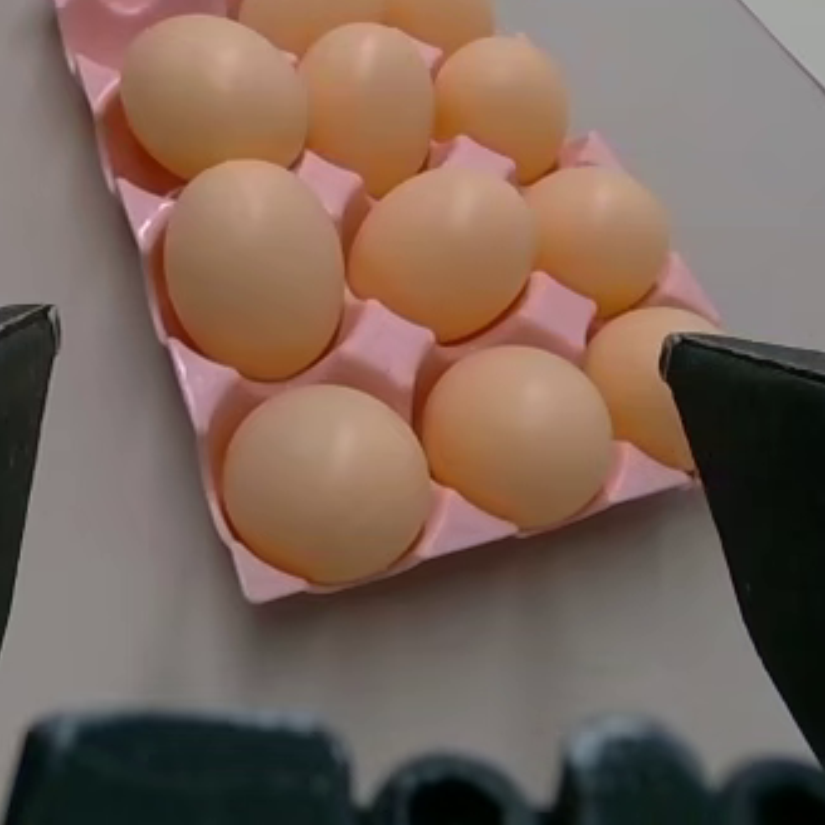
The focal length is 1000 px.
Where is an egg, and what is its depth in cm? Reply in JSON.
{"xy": [323, 471], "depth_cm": 18.8}
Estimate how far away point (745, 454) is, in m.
0.087
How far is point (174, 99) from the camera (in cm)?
23.6
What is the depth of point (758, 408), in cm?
8.4
